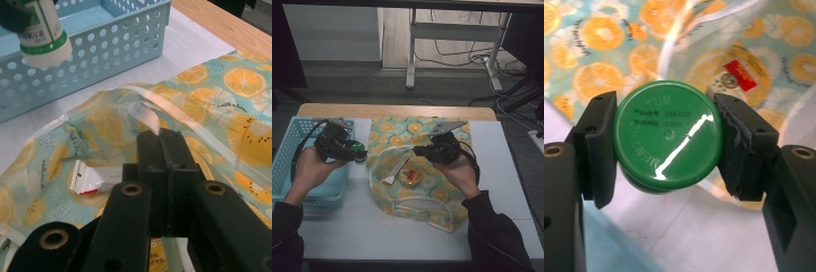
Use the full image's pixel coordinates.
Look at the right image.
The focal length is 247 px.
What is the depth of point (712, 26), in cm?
17.2
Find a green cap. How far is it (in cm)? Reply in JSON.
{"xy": [668, 144], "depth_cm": 7.8}
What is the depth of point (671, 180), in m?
0.075
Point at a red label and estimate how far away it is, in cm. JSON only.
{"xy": [739, 76], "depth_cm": 25.1}
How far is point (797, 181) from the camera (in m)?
0.058
